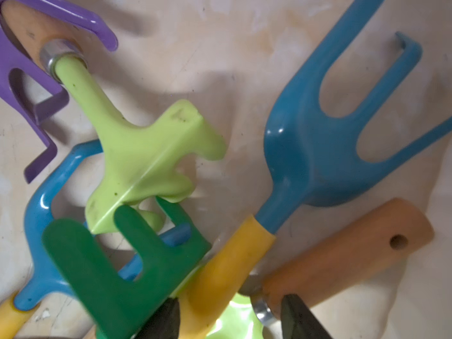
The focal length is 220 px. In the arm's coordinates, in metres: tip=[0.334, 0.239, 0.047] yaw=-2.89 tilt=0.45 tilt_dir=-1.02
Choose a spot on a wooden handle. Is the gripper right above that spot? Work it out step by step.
Wooden handle: at (394, 230)
Going straight down, the gripper lands at: (232, 299)
Gap right in the picture ≈ 0.072 m
Gap up in the picture ≈ 0.035 m
Picture right, in the arm's axes = (cos(yaw), sin(yaw)) = (cos(-2.89), sin(-2.89)) = (-0.969, -0.249)
Picture up, in the arm's axes = (-sin(yaw), cos(yaw)) = (0.249, -0.969)
Move = gap right × picture right + gap up × picture up = 0.072 × (-0.969, -0.249) + 0.035 × (0.249, -0.969) = (-0.061, -0.052) m
New position = tip + move = (0.334, 0.239) + (-0.061, -0.052) = (0.273, 0.187) m
Distance to move = √((-0.061)² + (-0.052)²) = 0.080 m
Lined up (within 0.02 m)? 0.080 ≥ 0.02, so no
